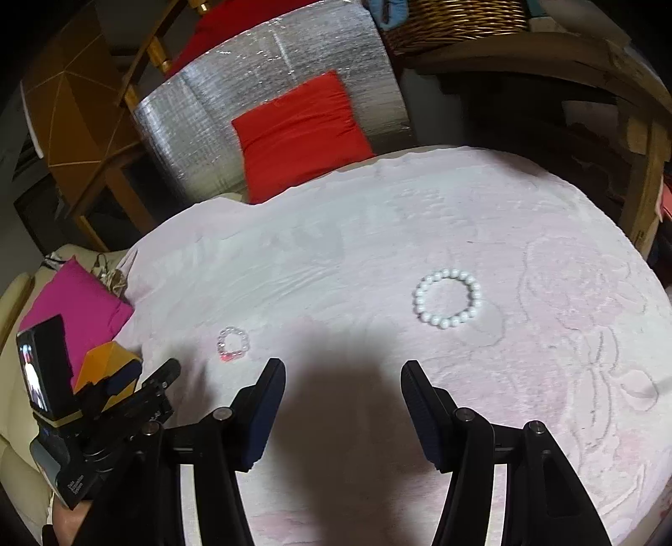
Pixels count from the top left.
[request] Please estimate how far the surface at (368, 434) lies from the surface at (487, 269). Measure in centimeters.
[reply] around 18.7 centimeters
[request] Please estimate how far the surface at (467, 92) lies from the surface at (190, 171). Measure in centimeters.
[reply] around 115.4 centimeters
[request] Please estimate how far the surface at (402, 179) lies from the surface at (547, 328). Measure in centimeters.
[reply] around 34.6 centimeters
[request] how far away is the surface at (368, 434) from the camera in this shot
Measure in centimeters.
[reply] around 16.6 centimeters
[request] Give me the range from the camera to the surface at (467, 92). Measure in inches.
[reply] around 25.6 inches
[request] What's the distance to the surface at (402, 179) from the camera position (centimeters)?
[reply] around 41.2 centimeters
